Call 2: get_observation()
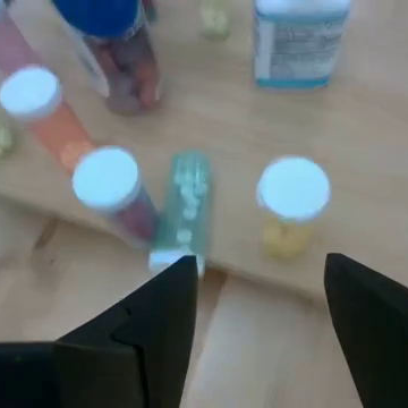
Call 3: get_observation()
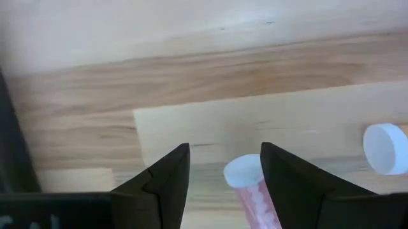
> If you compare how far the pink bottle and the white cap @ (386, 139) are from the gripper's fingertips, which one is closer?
The pink bottle.
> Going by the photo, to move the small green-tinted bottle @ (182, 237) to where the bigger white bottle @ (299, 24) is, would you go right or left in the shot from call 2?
Right.
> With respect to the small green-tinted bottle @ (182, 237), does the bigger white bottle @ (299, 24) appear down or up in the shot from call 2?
Up.
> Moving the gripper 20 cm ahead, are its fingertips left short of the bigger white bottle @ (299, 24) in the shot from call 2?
No.
